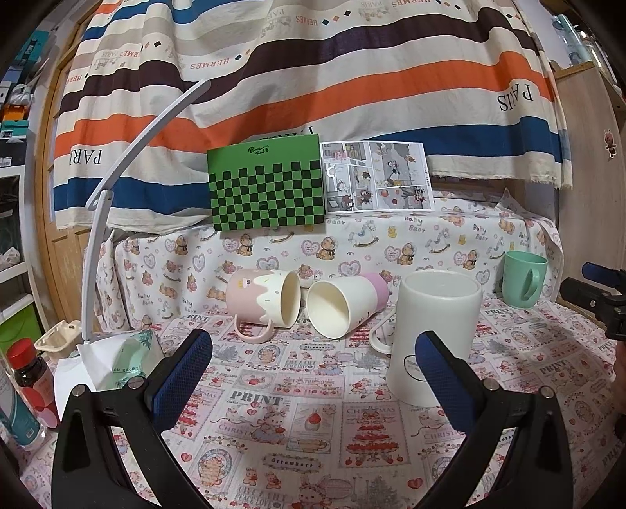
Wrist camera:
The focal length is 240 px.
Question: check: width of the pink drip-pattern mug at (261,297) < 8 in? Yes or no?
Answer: yes

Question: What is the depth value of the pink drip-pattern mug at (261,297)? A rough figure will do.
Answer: about 31 cm

